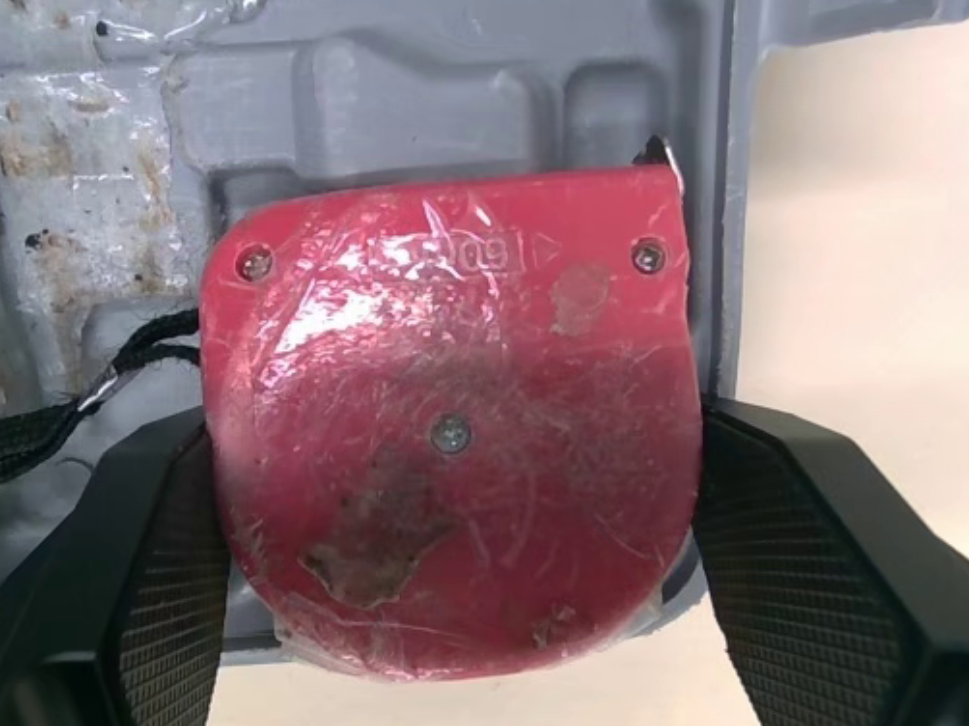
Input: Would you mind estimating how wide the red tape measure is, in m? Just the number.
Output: 0.056
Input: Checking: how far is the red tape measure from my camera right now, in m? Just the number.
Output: 0.086
